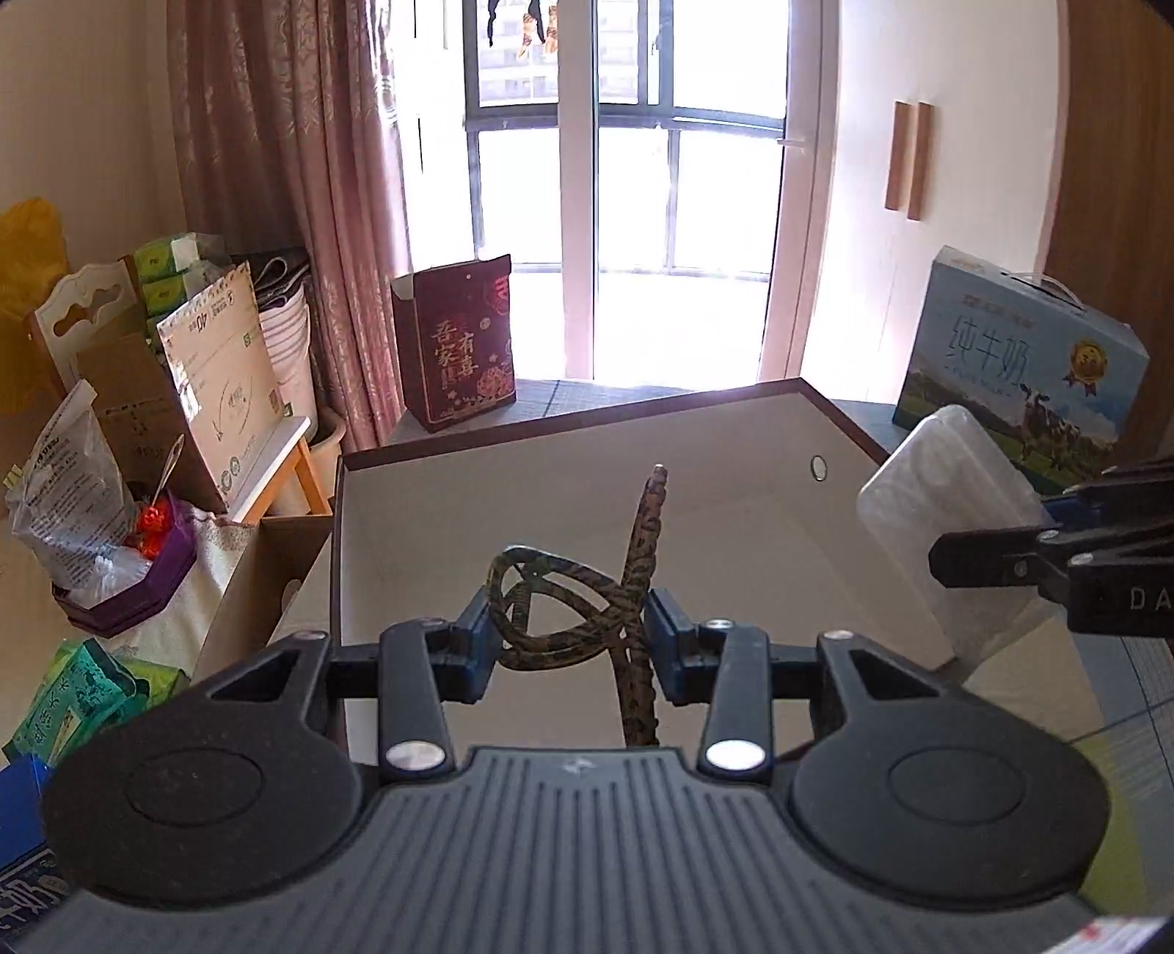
Side to side, the width of the dark red gift bag is about eleven centimetres.
The estimated distance from the dark red gift bag located at (459, 342) to the blue milk carton box located at (1021, 360) is fifty-eight centimetres.
Between the open white-lined box located at (734, 456) and the dark red gift bag, the one lying at greater depth is the dark red gift bag.
